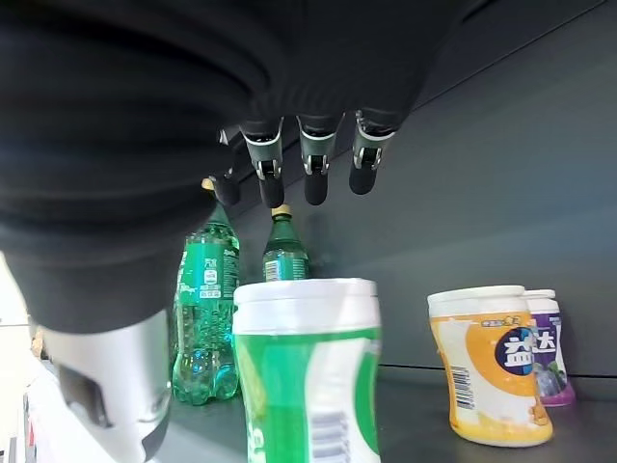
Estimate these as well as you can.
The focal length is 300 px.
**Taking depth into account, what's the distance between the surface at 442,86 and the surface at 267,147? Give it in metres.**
0.299 m

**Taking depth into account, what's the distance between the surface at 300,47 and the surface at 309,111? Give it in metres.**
0.018 m

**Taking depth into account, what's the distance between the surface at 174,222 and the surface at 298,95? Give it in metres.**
0.037 m

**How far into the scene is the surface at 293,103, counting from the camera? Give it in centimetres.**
6.6 cm

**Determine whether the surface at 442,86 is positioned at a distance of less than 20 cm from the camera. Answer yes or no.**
no

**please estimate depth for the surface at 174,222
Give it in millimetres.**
64 mm

